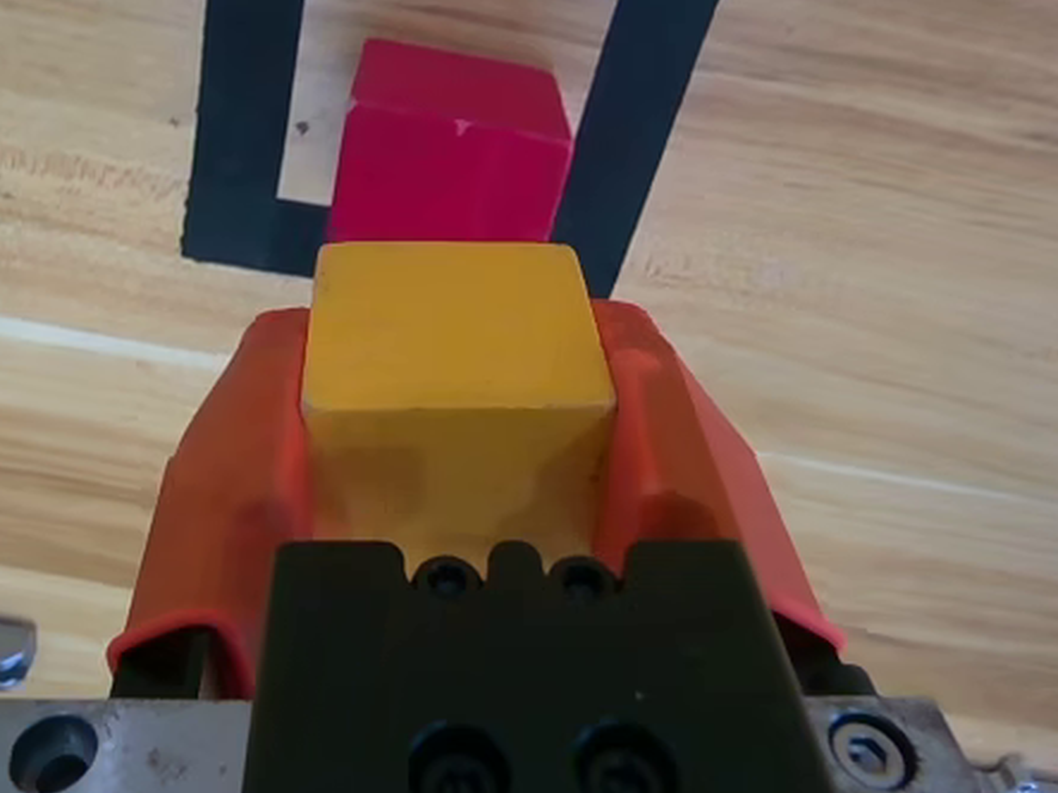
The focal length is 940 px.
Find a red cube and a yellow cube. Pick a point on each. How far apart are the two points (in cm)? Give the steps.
Red cube: pixel (450, 146), depth ≈ 16.2 cm
Yellow cube: pixel (457, 333), depth ≈ 12.5 cm
Gap in the image plane ≈ 3.0 cm
Depth gap = 16.2 - 12.5 = 3.7 cm
Total distance = √(gap in the image plane² + depth gap²) = √(3.0² + 3.7²) = 4.8 cm
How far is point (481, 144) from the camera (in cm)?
16.2
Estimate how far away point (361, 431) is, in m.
0.118
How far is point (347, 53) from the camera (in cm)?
19.6
